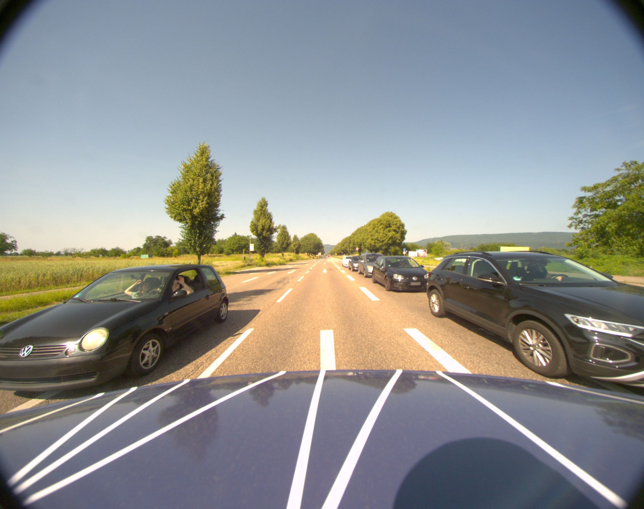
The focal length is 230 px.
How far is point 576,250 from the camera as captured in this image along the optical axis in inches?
906

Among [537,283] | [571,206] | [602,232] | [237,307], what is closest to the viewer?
[537,283]

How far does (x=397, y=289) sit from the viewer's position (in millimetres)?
8783

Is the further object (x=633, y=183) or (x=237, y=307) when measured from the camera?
(x=633, y=183)

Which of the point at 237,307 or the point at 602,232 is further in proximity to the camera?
the point at 602,232

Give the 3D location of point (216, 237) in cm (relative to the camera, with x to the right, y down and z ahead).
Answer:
(-929, -167, 1960)

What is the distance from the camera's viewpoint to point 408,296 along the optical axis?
864 centimetres

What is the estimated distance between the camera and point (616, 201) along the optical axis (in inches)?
891

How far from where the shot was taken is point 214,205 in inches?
735

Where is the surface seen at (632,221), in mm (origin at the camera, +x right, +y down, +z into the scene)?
(28977, -3294, 21184)

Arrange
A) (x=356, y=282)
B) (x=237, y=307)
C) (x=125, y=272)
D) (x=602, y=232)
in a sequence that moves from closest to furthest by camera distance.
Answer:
1. (x=237, y=307)
2. (x=356, y=282)
3. (x=125, y=272)
4. (x=602, y=232)

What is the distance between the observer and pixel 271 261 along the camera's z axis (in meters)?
45.2

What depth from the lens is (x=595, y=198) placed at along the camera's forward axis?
2240cm

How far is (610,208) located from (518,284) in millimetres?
30476

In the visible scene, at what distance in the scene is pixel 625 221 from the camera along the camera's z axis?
69.2 feet

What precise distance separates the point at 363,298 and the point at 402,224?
240 feet

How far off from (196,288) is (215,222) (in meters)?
16.5

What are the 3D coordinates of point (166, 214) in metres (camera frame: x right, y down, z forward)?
(-12.70, -3.40, 18.29)

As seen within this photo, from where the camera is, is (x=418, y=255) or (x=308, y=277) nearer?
(x=308, y=277)

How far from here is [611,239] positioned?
20770mm

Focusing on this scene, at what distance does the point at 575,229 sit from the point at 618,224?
15.5 ft

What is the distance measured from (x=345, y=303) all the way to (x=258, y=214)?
33685 mm

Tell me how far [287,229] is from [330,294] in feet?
172
